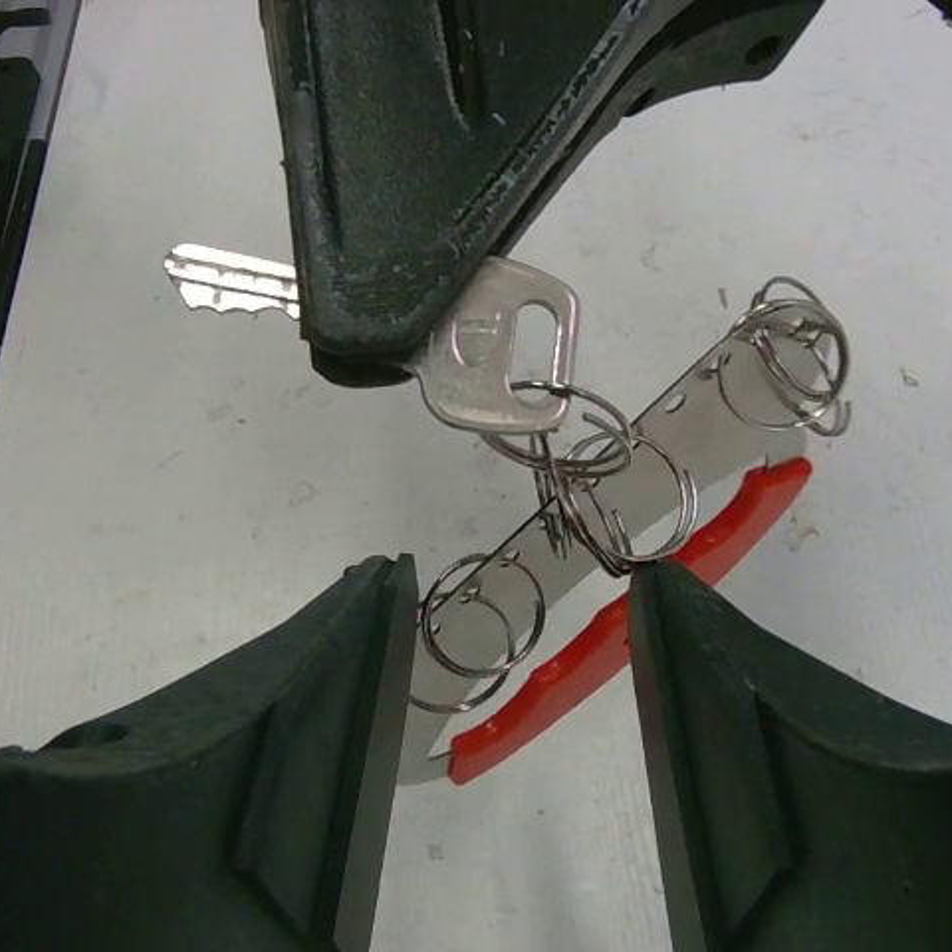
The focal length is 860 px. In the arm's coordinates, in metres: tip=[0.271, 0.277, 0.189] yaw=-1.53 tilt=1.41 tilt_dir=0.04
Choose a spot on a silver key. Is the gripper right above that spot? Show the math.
Silver key: pixel (482, 352)
Going straight down, the gripper lands at: (519, 580)
Offset right in the picture ~ -0.004 m
Offset up in the picture ~ 0.011 m
Picture right, in the arm's axes = (cos(yaw), sin(yaw)) = (cos(-1.53), sin(-1.53)) = (0.041, -0.999)
Picture up, in the arm's axes = (-sin(yaw), cos(yaw)) = (0.999, 0.041)
Move = offset right * picture right + offset up * picture up = -0.004 * (0.041, -0.999) + 0.011 * (0.999, 0.041) = (0.011, 0.004) m
Goal = tip + move = (0.271, 0.277) + (0.011, 0.004) = (0.282, 0.281) m
Length of the move = sqrt(0.011**2 + 0.004**2) = 0.012 m
Lined up (within 0.02 m)? 0.012 < 0.02, so yes
